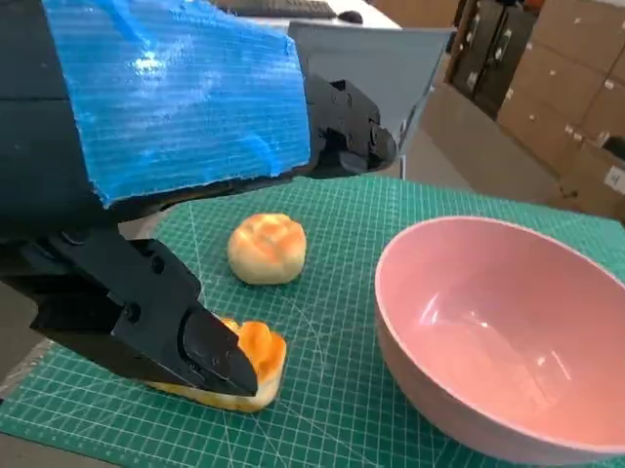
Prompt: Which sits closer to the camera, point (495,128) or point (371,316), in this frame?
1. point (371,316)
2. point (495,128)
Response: 1.

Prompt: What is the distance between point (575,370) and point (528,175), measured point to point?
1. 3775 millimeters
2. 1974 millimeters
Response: 2.

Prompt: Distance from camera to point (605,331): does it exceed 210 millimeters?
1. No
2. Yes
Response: 2.

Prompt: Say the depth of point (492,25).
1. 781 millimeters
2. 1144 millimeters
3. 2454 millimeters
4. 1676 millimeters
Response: 3.

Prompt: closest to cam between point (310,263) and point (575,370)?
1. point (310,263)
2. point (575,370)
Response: 2.

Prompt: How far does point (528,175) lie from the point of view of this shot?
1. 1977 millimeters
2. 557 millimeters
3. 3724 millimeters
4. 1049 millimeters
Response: 1.

